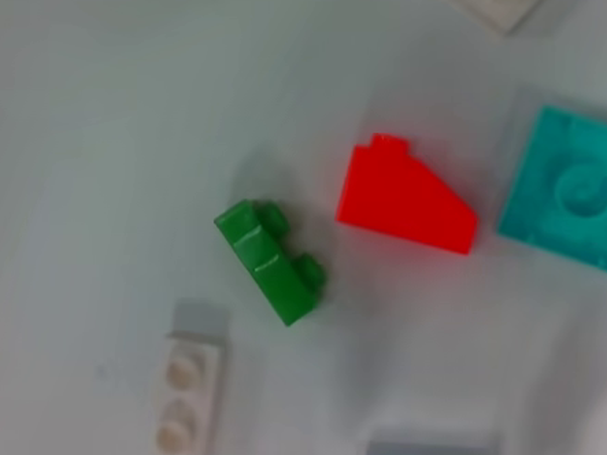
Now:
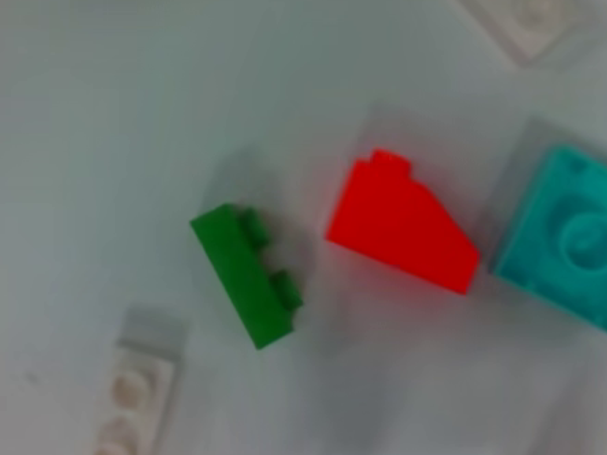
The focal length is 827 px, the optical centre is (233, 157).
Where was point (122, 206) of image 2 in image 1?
[158, 213]
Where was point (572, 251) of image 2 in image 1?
[570, 202]
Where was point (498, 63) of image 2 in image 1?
[480, 38]
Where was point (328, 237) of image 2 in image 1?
[339, 219]
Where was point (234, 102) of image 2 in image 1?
[244, 107]
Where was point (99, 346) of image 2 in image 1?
[153, 339]
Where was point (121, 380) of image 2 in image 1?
[173, 366]
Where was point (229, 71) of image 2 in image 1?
[236, 81]
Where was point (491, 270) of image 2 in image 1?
[495, 230]
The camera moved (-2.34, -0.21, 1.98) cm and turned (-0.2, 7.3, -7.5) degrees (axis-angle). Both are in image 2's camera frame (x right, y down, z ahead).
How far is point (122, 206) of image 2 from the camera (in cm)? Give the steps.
In image 1: (158, 213)
Lens distortion: small
With the camera's turn undone = (158, 213) rotated by (0.2, -7.3, 7.5) degrees = (44, 194)
Parallax in x = 44 - 122 = -78 px
Pixels from centre = 44 - 233 = -189 px
Depth = (focal length * move right - pixels from centre * move ahead) / parallax = (827 * (-2.34) - (-189) * 1.98) / (-78) = (-1935.18 - (-374.22)) / (-78) = -1560.96 / (-78) = 20.0 cm
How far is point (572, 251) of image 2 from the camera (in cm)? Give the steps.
In image 1: (570, 202)
Lens distortion: small
With the camera's turn undone = (570, 202) rotated by (0.2, -7.3, 7.5) degrees = (445, 232)
Parallax in x = 445 - 572 = -127 px
Pixels from centre = 445 - 233 = 212 px
Depth = (focal length * move right - pixels from centre * move ahead) / parallax = (827 * (-2.34) - 212 * 1.98) / (-127) = (-1935.18 - 419.76) / (-127) = -2354.94 / (-127) = 18.5 cm
